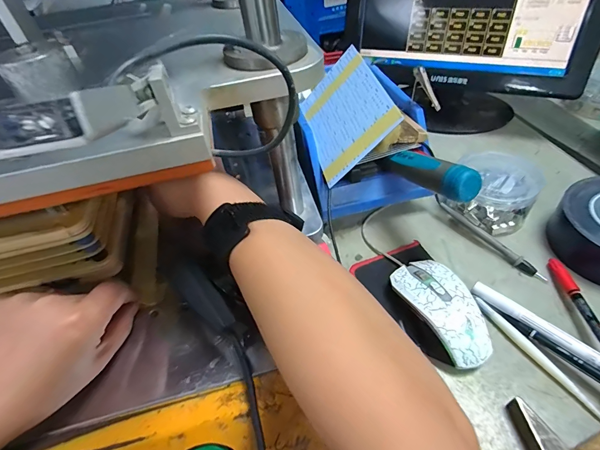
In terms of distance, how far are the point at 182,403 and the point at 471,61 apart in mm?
578

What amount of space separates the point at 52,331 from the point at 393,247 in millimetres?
338

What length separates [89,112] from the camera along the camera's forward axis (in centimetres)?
9.4

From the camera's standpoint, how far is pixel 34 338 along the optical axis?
212 millimetres

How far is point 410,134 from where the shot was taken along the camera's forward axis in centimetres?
39.5

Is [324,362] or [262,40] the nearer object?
[324,362]

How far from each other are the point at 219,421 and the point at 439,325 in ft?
0.661

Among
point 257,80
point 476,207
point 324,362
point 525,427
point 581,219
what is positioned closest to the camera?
point 324,362

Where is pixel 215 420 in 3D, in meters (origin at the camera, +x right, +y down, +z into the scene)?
(-0.056, 0.131, 0.231)

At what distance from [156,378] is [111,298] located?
0.092 meters

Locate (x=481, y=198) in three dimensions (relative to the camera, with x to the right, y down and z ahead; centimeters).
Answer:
(23.0, -3.3, 42.2)

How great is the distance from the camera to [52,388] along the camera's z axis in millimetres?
218

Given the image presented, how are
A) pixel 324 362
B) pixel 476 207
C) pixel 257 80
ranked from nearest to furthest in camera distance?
1. pixel 324 362
2. pixel 257 80
3. pixel 476 207

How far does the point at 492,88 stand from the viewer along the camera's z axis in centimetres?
51.7

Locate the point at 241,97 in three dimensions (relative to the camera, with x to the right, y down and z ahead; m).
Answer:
(-0.039, -0.086, 0.231)

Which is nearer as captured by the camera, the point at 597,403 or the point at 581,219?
the point at 597,403

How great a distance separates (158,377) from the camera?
294 millimetres

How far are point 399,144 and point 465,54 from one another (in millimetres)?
244

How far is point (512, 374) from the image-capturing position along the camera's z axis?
0.307 metres

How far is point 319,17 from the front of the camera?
1.368 m

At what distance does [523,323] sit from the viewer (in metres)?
0.327

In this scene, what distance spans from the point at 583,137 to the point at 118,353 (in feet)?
2.355
